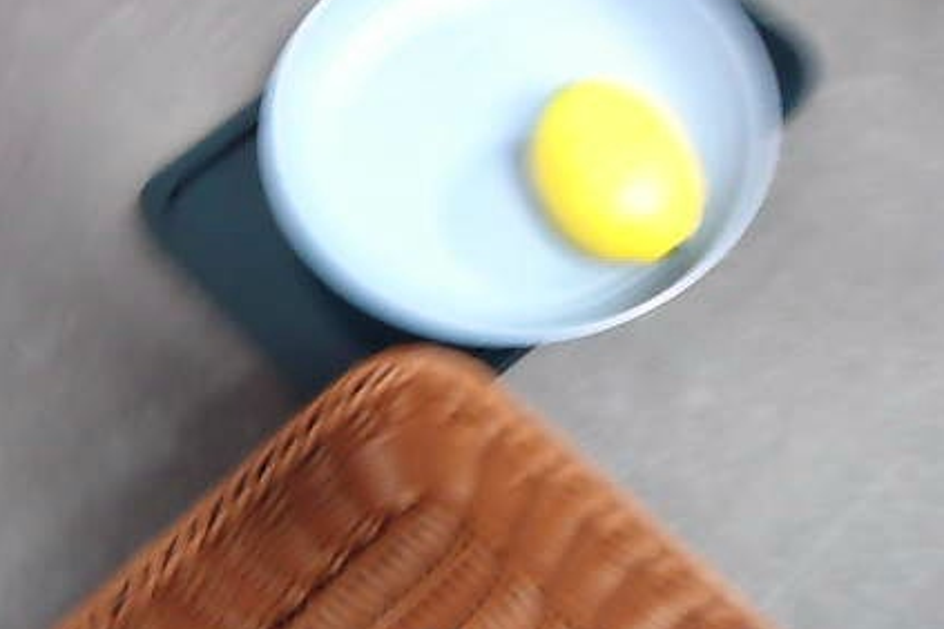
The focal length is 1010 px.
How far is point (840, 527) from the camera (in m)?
0.38
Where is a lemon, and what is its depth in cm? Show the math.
Pixel: (614, 172)
Edge pixels: (569, 84), (657, 260)
Span in pixels = sqrt((657 - 569)**2 + (260 - 84)**2) = 197 px
Actual span ~ 7.4 cm
Depth = focal length * actual span / span in pixels = 1010 * 7.4 / 197 = 37.9 cm
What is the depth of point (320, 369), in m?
0.41
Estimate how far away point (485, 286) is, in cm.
41.6
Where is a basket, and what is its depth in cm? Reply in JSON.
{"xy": [378, 576], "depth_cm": 37.5}
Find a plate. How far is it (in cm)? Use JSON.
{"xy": [400, 110], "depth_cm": 44.3}
